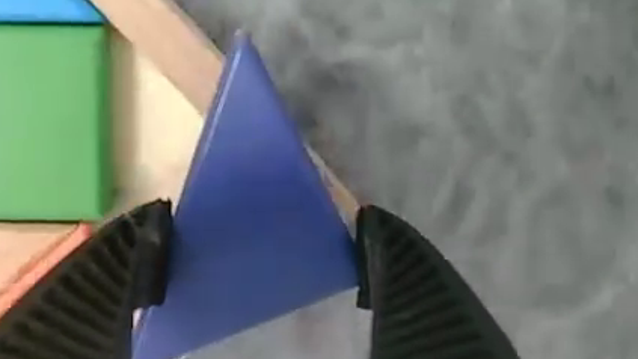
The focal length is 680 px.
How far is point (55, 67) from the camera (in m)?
0.122
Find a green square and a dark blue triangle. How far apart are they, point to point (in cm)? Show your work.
Green square: pixel (5, 110), depth ≈ 12.3 cm
Dark blue triangle: pixel (263, 243), depth ≈ 11.9 cm
Difference in the image plane ≈ 5.2 cm
Depth difference = 12.3 - 11.9 = 0.4 cm
Straight-line distance = √(difference in the image plane² + depth difference²) = √(5.2² + 0.4²) = 5.2 cm
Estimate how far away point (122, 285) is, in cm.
10.2
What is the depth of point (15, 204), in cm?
12.6
